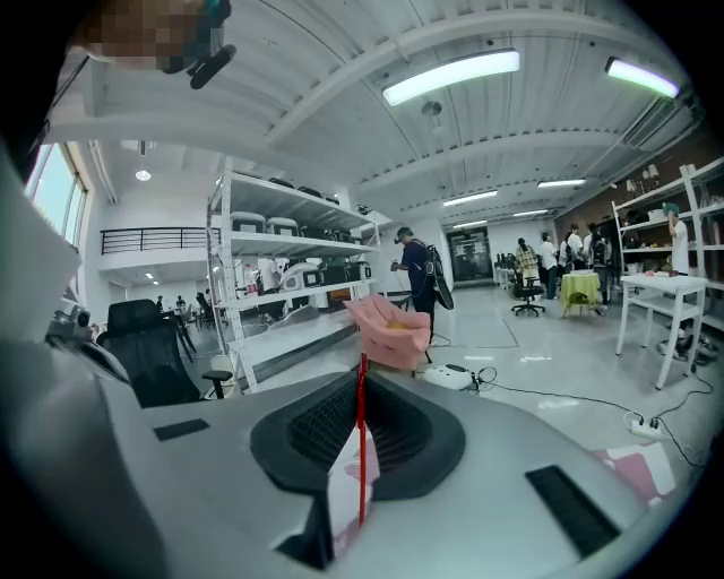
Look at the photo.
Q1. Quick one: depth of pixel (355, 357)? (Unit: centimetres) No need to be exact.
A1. approx. 189 cm

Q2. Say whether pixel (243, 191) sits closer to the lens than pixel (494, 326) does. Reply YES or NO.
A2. YES

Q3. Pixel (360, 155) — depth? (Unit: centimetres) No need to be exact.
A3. approx. 227 cm

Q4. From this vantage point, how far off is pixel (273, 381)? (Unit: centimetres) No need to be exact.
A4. approx. 154 cm

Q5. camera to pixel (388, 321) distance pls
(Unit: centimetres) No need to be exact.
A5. approx. 188 cm

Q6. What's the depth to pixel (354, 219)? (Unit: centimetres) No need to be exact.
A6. approx. 224 cm

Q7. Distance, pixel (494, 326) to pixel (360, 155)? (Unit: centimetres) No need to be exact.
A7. approx. 348 cm

